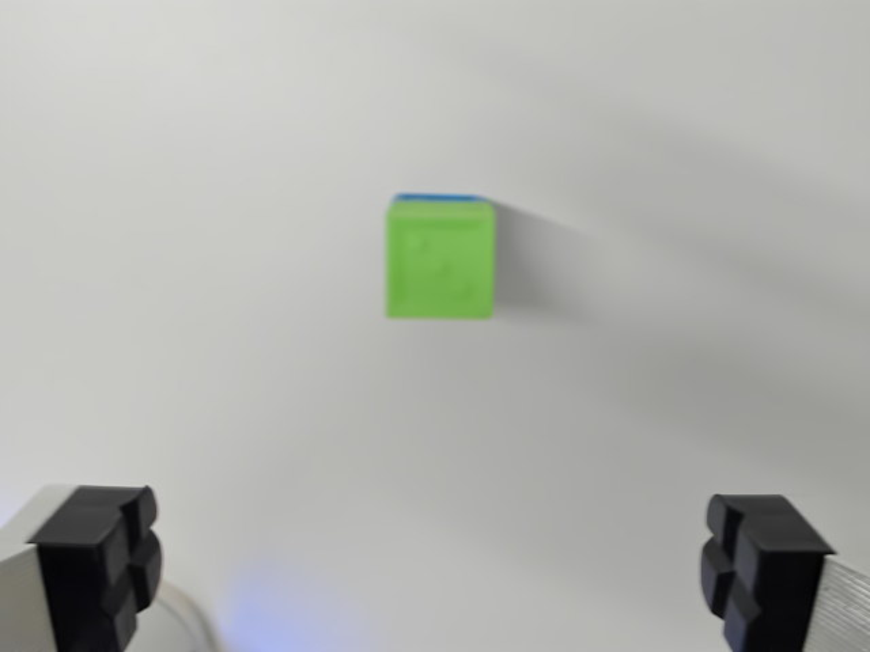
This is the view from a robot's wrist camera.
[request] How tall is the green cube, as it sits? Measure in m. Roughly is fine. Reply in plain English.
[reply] It stands 0.10 m high.
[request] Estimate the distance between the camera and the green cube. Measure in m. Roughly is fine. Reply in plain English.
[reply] About 0.34 m.
